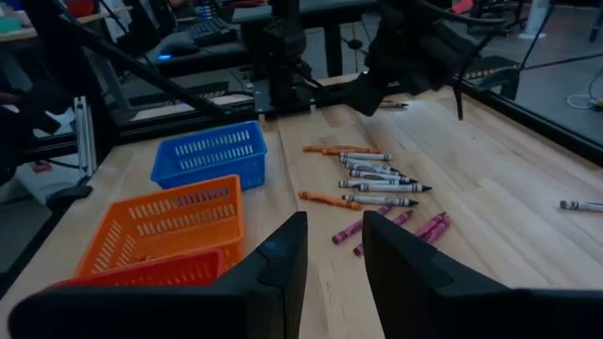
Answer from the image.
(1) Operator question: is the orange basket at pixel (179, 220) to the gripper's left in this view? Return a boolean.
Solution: True
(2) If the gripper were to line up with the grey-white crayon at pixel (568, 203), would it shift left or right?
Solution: Right.
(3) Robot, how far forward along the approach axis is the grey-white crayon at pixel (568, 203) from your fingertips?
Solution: ~20.6cm.
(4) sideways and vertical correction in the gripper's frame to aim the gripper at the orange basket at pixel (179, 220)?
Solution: Left by 16.5cm, then down by 13.4cm.
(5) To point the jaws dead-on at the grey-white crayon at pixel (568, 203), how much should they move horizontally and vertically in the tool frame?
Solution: Right by 28.0cm, then down by 9.7cm.
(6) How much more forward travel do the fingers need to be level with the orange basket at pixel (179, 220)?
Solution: ~23.4cm.
